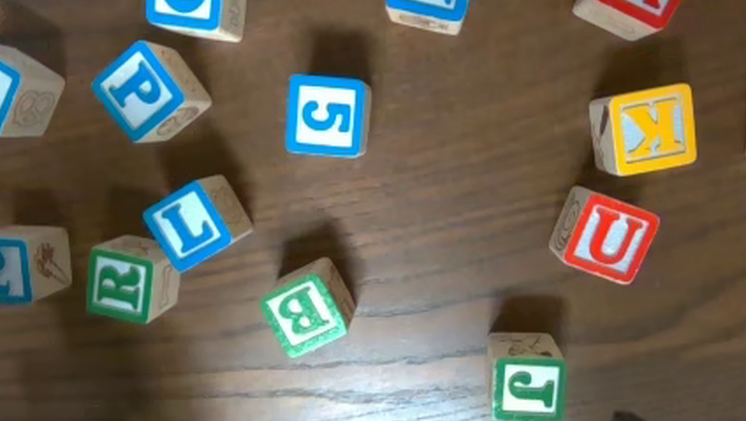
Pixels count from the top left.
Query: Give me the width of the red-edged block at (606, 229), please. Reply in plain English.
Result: The span of the red-edged block at (606, 229) from edge to edge is 3.7 centimeters.
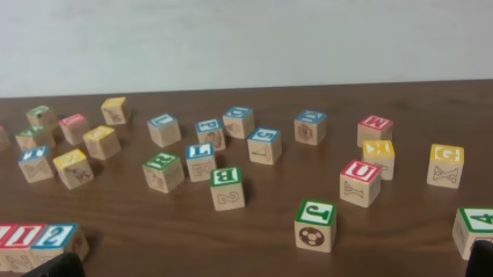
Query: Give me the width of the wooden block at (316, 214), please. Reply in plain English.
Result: The span of the wooden block at (316, 214) from edge to edge is 3.4 centimeters.
